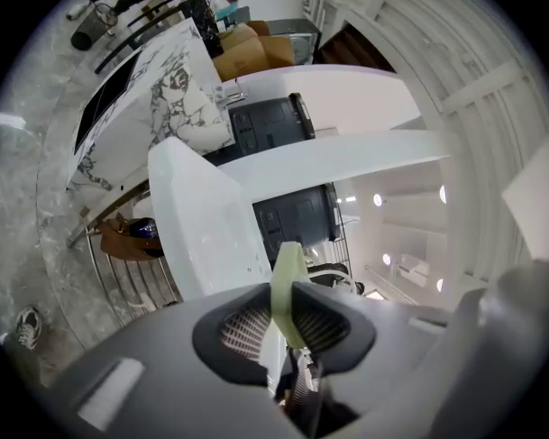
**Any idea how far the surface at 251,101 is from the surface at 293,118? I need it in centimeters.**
approx 37.9 centimeters

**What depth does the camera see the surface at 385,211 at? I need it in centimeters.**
I'd estimate 514.0 centimeters.

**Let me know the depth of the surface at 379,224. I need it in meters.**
It's 5.358 meters away.

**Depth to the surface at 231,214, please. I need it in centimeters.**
The depth is 50.3 centimeters.

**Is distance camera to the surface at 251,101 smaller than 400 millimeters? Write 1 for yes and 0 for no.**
0

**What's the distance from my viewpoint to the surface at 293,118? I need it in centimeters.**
About 86.5 centimeters.

